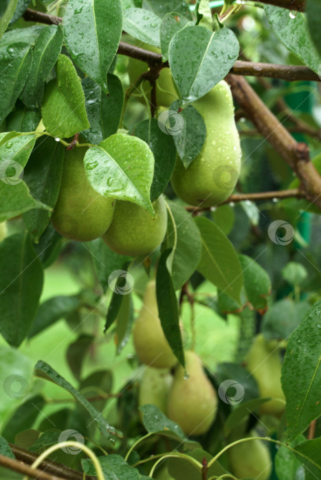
What is the longest dimension of the green pear located at (x=212, y=154)?
Approximately 100 mm.

How far into the scene is the green leaf located at (x=168, y=308), counting from the camera?
Approximately 685 mm.

Any idea how wide the green pear located at (x=212, y=154) is?
My estimate is 50 mm.

